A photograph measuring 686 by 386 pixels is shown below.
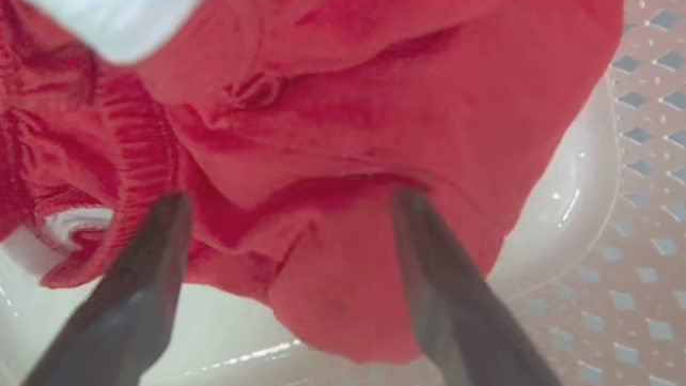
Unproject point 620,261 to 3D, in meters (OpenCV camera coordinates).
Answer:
(0.098, 0.024, 0.193)

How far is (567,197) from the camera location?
21.6cm

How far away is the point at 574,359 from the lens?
0.578 feet

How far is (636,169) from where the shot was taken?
0.196m

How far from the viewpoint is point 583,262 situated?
0.669 ft

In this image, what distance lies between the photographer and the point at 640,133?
0.190 meters

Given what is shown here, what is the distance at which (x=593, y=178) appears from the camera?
0.211 m

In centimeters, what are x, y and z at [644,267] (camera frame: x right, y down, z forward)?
(10.2, 2.5, 18.5)

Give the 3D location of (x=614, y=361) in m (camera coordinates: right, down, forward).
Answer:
(0.084, 0.052, 0.169)

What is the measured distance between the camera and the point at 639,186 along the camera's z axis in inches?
7.70

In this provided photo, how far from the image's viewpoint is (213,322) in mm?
223

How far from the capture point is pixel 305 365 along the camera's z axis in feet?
0.699

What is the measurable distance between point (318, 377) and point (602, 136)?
0.143 metres

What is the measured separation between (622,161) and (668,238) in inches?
1.32
